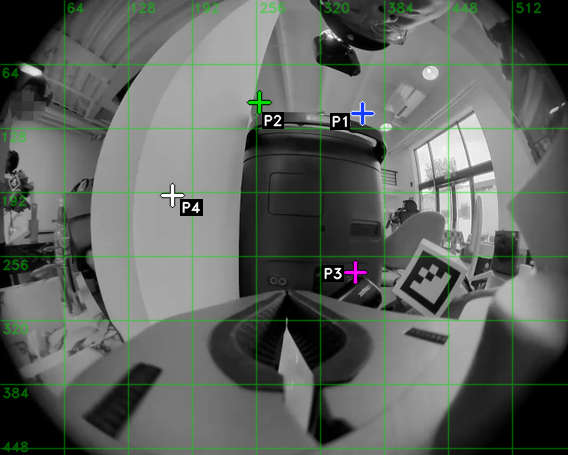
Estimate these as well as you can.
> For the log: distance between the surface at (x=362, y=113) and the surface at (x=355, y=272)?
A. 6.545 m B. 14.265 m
A
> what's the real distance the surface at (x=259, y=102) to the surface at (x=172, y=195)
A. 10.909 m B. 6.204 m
B
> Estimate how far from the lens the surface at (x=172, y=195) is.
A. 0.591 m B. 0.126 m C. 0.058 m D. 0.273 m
B
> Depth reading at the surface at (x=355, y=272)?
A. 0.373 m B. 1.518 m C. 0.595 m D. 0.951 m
A
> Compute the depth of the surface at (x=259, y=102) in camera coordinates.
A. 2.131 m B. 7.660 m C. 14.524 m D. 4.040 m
D
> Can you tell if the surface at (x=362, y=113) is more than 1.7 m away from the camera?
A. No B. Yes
B
